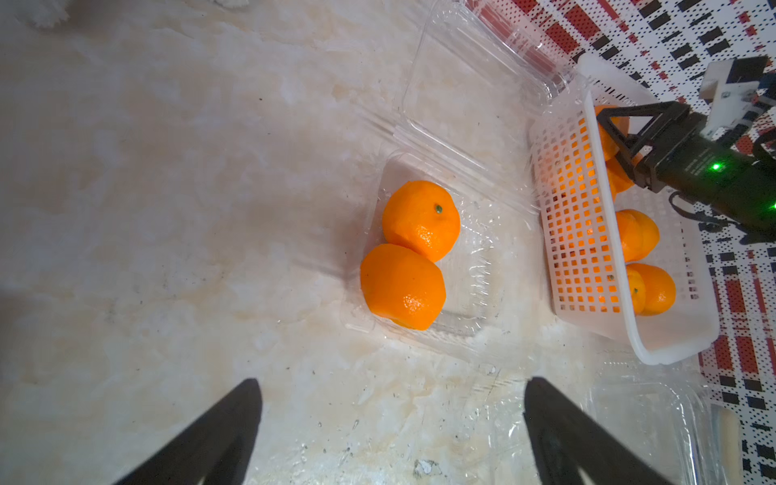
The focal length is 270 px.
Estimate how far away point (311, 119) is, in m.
0.260
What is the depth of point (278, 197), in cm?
23.3
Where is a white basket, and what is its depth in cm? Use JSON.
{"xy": [591, 294], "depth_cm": 31.4}
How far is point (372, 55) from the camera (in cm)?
31.0
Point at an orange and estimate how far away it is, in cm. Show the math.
Position in the image: (402, 283)
Opposite edges: (360, 268), (443, 304)
Apparent span = sqrt((443 - 360)**2 + (304 - 268)**2) = 90 px
Actual span ~ 7.4 cm
Depth = focal length * actual span / apparent span = 270 * 7.4 / 90 = 22.2 cm
